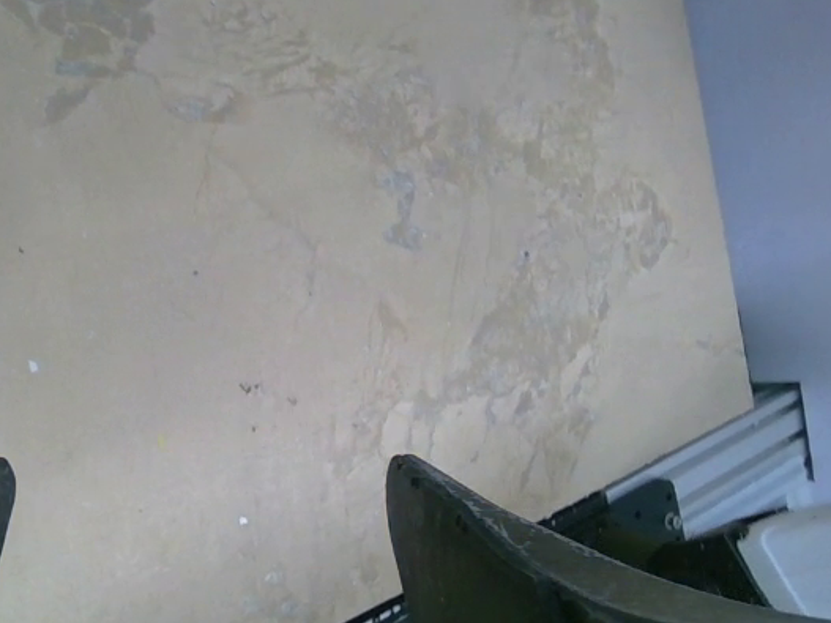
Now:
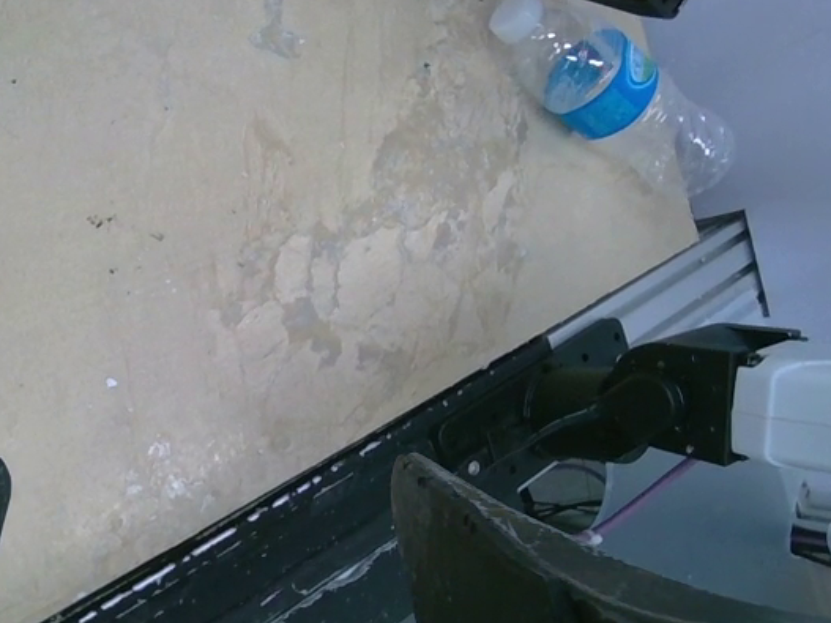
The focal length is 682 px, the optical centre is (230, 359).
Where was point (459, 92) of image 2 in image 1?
[552, 276]
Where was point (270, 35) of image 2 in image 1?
[400, 231]
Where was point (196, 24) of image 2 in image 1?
[341, 223]
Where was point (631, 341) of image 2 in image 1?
[680, 500]
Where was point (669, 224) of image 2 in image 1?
[726, 395]
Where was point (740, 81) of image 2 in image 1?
[807, 273]
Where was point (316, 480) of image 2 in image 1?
[396, 608]
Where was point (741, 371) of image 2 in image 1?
moved
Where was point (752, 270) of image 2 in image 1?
[802, 436]
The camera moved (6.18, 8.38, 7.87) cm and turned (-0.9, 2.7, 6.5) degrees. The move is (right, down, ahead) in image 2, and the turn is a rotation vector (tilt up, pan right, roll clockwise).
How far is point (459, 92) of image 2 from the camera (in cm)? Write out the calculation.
Same point in image 1: (552, 276)
Lens distortion: small
With the camera's turn undone = (552, 276) rotated by (0.9, -2.7, -6.5) degrees = (503, 233)
Shift in y = 233 - 92 = 141 px
Pixels from centre = 233 - 359 = -126 px
Depth = (focal length · move down - pixels from centre · move ahead) / shift = (682 · 8.38 - (-126) · 7.87) / 141 = (5715.16 - (-991.62)) / 141 = 6706.78 / 141 = 47.6 cm
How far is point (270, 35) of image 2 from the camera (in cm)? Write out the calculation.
Same point in image 1: (400, 231)
Lens distortion: small
With the camera's turn undone = (400, 231) rotated by (0.9, -2.7, -6.5) degrees = (351, 205)
Shift in y = 205 - 35 = 170 px
Pixels from centre = 205 - 359 = -154 px
Depth = (focal length · move down - pixels from centre · move ahead) / shift = (682 · 8.38 - (-154) · 7.87) / 170 = (5715.16 - (-1211.98)) / 170 = 6927.14 / 170 = 40.7 cm
